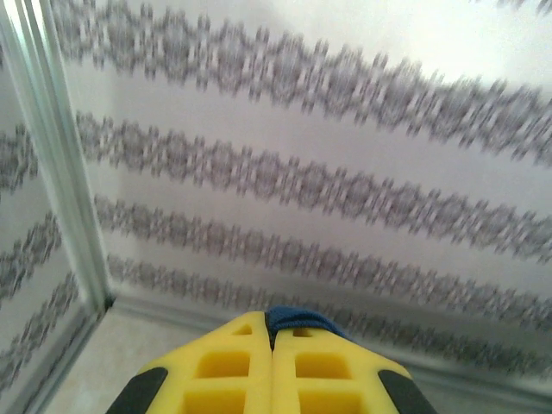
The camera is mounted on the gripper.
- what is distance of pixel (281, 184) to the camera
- Approximately 44.3 cm.
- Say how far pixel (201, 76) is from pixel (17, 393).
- The distance is about 52.0 cm.
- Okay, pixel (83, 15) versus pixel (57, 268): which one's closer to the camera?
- Pixel (83, 15), by the look of it.
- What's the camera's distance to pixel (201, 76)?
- Roughly 37.1 cm from the viewpoint.
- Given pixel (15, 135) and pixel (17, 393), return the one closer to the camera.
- Pixel (15, 135) is nearer the lens.
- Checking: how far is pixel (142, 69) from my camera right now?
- Pixel (142, 69) sits about 37.4 cm away.
